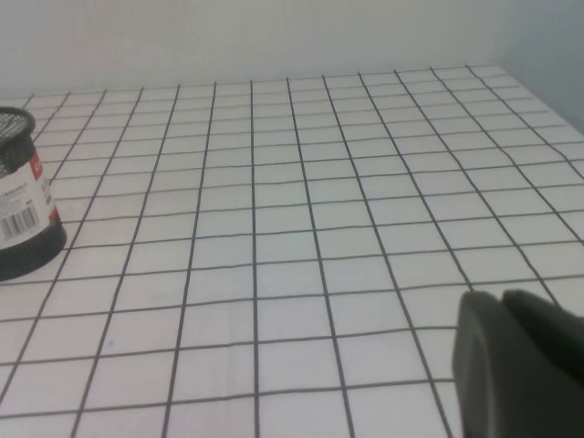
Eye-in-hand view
Q: Any idea how far the holder @ (23, 210) is from point (184, 395)? No need to be exact. Spell it out.
A: Seven inches.
Q: Let me know the depth of point (577, 215). No need to be exact. Spell it out.
A: Eighteen inches.
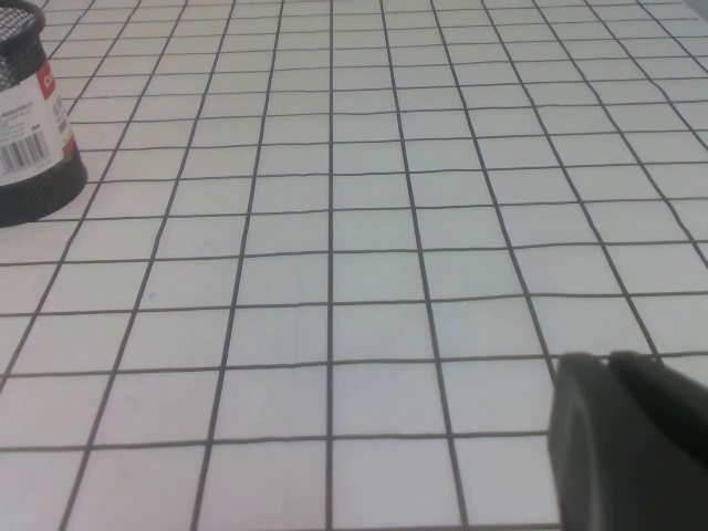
Q: Any idea how far the holder @ (28, 133) is from point (644, 179)? No need to be exact. Spell it out.
A: Fourteen inches.
Q: Let me know the depth of the holder @ (28, 133). No need to be exact. Spell it out.
A: Fifteen inches.
